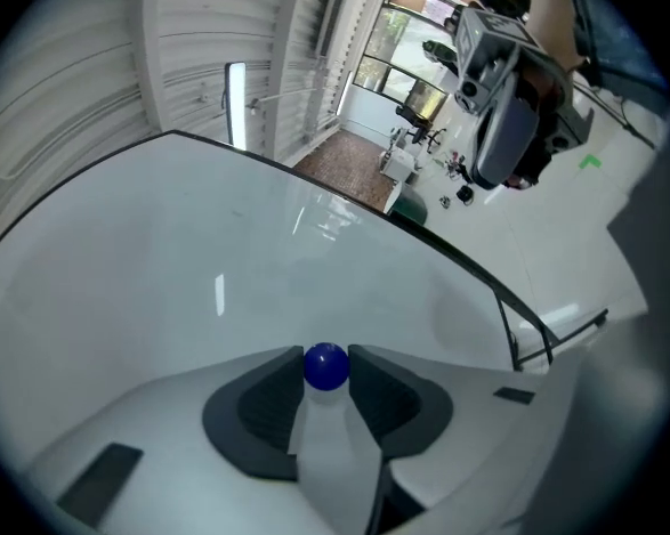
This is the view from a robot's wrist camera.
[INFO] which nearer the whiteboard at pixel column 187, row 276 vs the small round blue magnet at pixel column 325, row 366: the small round blue magnet
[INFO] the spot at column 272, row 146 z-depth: 2.85 meters
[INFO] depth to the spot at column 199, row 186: 0.21 meters
